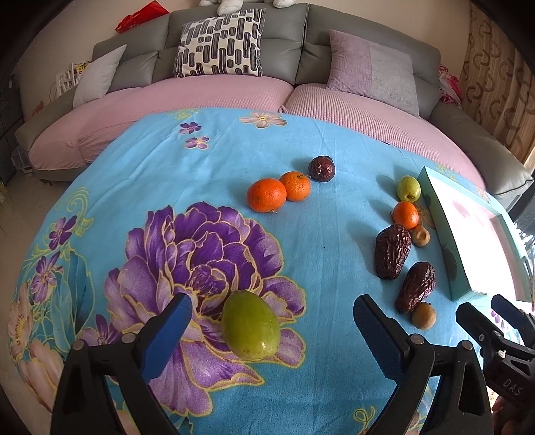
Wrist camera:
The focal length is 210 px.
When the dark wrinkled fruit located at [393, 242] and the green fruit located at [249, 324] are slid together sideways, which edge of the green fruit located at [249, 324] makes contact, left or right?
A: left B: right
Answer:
B
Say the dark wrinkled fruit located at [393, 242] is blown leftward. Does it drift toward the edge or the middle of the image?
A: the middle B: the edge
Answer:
A
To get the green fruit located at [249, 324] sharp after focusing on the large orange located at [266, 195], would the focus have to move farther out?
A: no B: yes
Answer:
A
